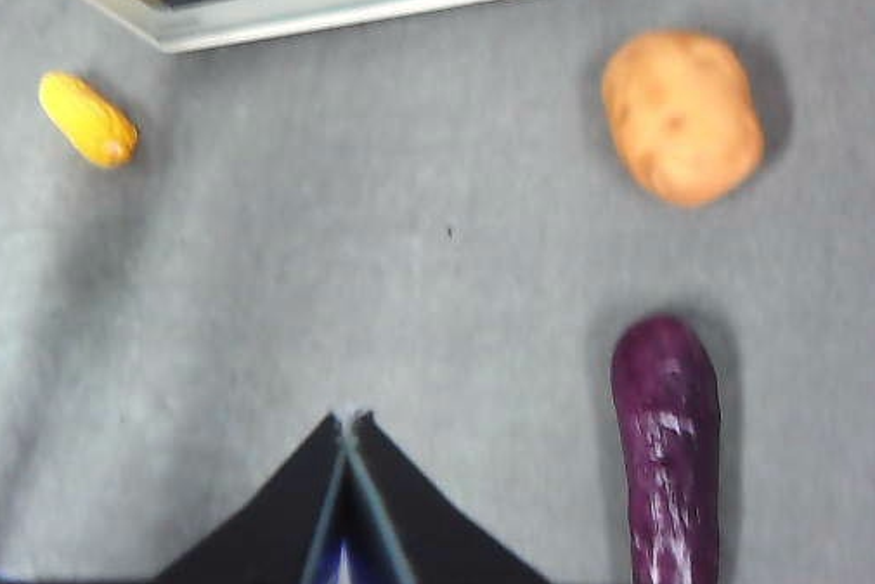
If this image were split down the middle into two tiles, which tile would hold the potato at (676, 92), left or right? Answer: right
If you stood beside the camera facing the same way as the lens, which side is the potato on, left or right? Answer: right
